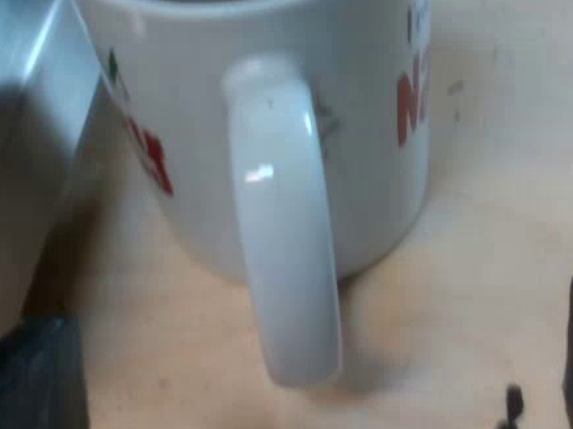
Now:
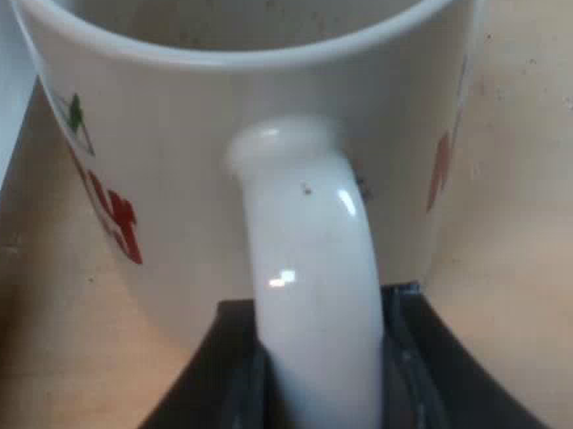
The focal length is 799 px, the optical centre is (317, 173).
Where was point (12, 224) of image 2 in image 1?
[90, 152]
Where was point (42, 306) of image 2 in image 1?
[115, 217]
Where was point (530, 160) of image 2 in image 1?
[533, 114]
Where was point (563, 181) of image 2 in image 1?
[560, 132]
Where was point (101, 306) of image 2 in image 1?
[164, 219]
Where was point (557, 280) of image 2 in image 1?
[548, 211]
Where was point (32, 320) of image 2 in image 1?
[107, 228]
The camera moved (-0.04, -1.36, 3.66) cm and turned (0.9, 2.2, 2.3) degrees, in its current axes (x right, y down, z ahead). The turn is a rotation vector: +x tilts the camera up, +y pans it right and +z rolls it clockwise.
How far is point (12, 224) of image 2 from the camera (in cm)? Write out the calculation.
In image 1: (90, 152)
Lens distortion: small
Corrected for the turn = (90, 152) rotated by (-0.9, -2.2, -2.3) degrees = (56, 174)
Shift in y = 174 − 224 = -50 px
Pixels from centre = 174 − 173 = 1 px
Depth = (focal length × move down − pixels from centre × move ahead) / shift = (799 × (-1.36) − 1 × 3.66) / (-50) = (-1086.64 − 3.66) / (-50) = -1090.3 / (-50) = 21.8 cm
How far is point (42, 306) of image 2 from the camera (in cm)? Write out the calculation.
In image 1: (115, 217)
Lens distortion: small
Corrected for the turn = (115, 217) rotated by (-0.9, -2.2, -2.3) degrees = (84, 239)
Shift in y = 239 − 306 = -67 px
Pixels from centre = 239 − 173 = 66 px
Depth = (focal length × move down − pixels from centre × move ahead) / shift = (799 × (-1.36) − 66 × 3.66) / (-67) = (-1086.64 − 241.56) / (-67) = -1328.2 / (-67) = 19.8 cm
